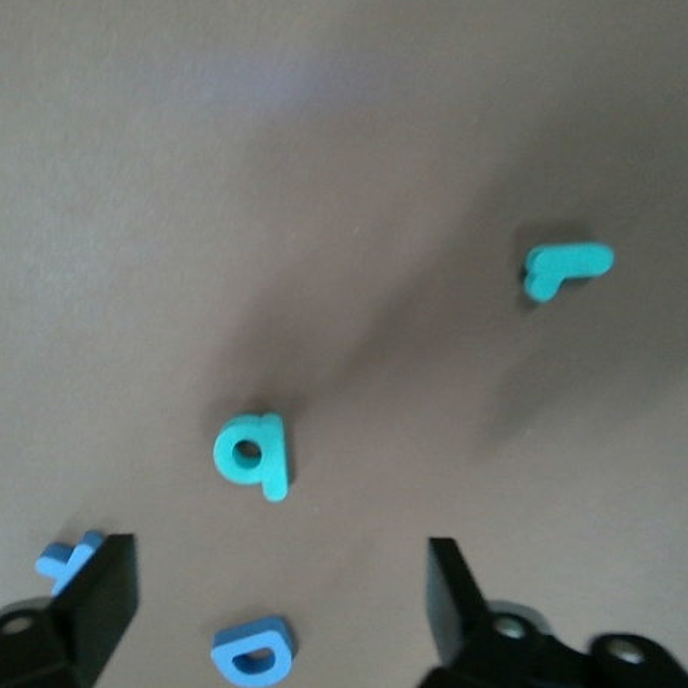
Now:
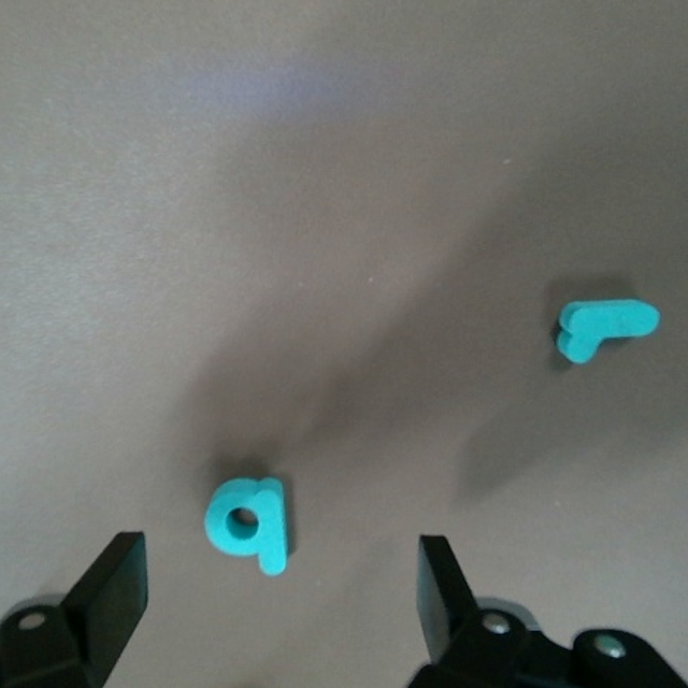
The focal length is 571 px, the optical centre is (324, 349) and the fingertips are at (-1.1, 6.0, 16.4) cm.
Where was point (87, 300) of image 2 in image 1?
[103, 257]
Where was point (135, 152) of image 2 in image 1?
[143, 119]
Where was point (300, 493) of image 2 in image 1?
[300, 427]
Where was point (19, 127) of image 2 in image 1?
[39, 99]
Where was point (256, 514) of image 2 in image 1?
[260, 446]
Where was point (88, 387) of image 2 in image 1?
[107, 335]
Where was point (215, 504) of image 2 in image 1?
[222, 438]
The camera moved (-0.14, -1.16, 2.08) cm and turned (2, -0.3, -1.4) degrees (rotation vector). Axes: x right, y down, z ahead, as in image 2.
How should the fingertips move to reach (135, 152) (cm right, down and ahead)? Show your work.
In image 1: (143, 119)
Lens distortion: small
Corrected for the turn = (143, 119) rotated by (-2, 0.3, 1.4) degrees = (154, 138)
Disparity in x = 154 - 135 = 19 px
Pixels from centre = 154 - 324 = -170 px
Depth = (focal length × move right - pixels from centre × move ahead) / disparity = (571 × (-0.14) - (-170) × 2.08) / 19 = (-79.94 - (-353.6)) / 19 = 273.66 / 19 = 14.4 cm
Right of the camera = (x - centre x) × depth / focal length = (135 - 324) × 14.4 / 571 = -4.8 cm
Down from the camera = (y - centre y) × depth / focal length = (152 - 349) × 14.4 / 571 = -5.0 cm
Offset = (right, down, depth) - fingertips = (-4.8, -5.0, 14.4) - (-1.1, 6.0, 16.4) = (-3.7, -11.0, -2.0) cm
Would closing now pinch that exact spot? no
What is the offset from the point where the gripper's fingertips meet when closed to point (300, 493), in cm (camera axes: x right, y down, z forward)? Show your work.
In image 1: (300, 427)
Lens distortion: small
Corrected for the turn = (300, 427) rotated by (-2, 0.3, 1.4) degrees = (301, 447)
Disparity in y = 447 - 493 = -46 px
Pixels from centre = 447 - 349 = 98 px
Depth = (focal length × move down - pixels from centre × move ahead) / disparity = (571 × (-1.16) - 98 × 2.08) / (-46) = (-662.36 - 203.84) / (-46) = -866.2 / (-46) = 18.8 cm
Right of the camera = (x - centre x) × depth / focal length = (300 - 324) × 18.8 / 571 = -0.8 cm
Down from the camera = (y - centre y) × depth / focal length = (493 - 349) × 18.8 / 571 = 4.7 cm
Offset = (right, down, depth) - fingertips = (-0.8, 4.7, 18.8) - (-1.1, 6.0, 16.4) = (0.3, -1.3, 2.4) cm
Would closing now pinch that exact spot? no
